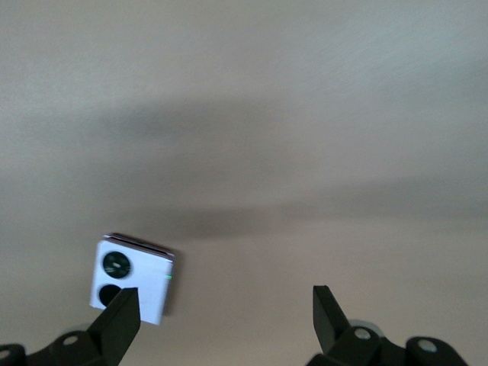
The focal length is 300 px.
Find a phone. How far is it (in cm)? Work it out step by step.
Pixel: (127, 261)
Edges: (94, 266), (168, 287)
Size in the image = √((168 − 94)² + (287 − 266)²) = 77 px
True size ≈ 7.8 cm
Distance from the camera = focal length × true size ÷ size in the image = 300 × 7.8 ÷ 77 = 30.4 cm
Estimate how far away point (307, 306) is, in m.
0.309
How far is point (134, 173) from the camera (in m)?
0.281
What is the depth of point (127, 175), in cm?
28.3
